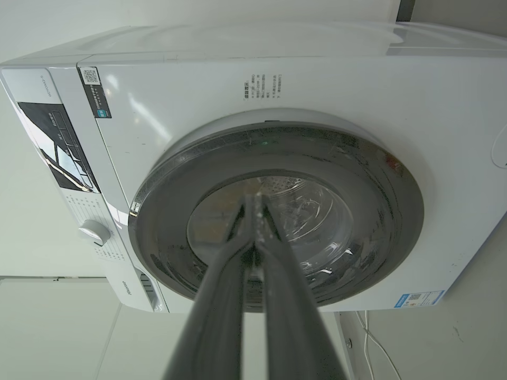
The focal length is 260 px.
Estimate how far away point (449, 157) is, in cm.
40.8
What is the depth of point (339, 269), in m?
0.55
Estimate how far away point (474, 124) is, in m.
0.38
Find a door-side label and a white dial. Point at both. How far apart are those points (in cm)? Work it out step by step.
Door-side label: at (88, 73), depth ≈ 31.9 cm
White dial: at (97, 234), depth ≈ 49.7 cm
Difference in the image plane ≈ 25.0 cm
Depth difference = 49.7 - 31.9 = 17.8 cm
Straight-line distance = √(difference in the image plane² + depth difference²) = √(25.0² + 17.8²) = 30.7 cm
